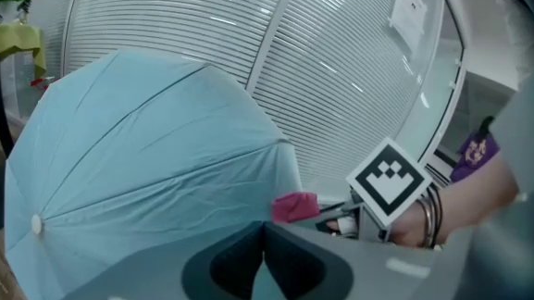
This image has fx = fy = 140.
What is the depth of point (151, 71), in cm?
19.9
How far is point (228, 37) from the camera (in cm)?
47.7
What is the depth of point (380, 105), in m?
0.73
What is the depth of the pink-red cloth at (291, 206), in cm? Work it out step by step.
True span: about 7.3 cm
Edges: (271, 211), (317, 202)
Apparent span = sqrt((317 - 271)^2 + (211 - 202)^2) = 47 px
Depth = focal length * true span / apparent span = 140 * 7.3 / 47 = 21.7 cm
